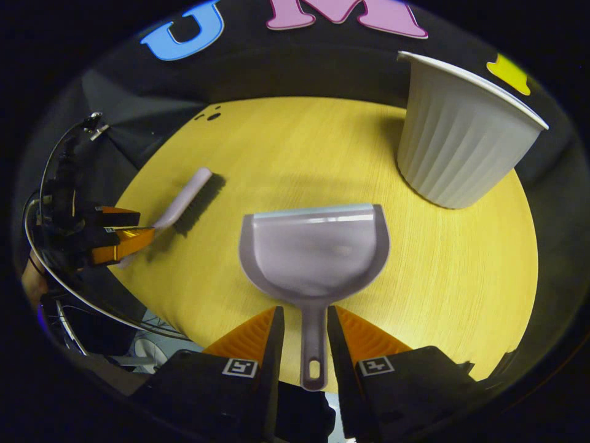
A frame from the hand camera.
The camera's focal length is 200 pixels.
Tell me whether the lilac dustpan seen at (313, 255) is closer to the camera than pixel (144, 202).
Yes

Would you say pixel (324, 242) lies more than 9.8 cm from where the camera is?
Yes

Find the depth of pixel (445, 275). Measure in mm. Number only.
179

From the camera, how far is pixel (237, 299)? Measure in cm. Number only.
21.4

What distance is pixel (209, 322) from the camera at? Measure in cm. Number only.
20.2

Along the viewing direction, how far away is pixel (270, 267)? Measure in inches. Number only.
8.8

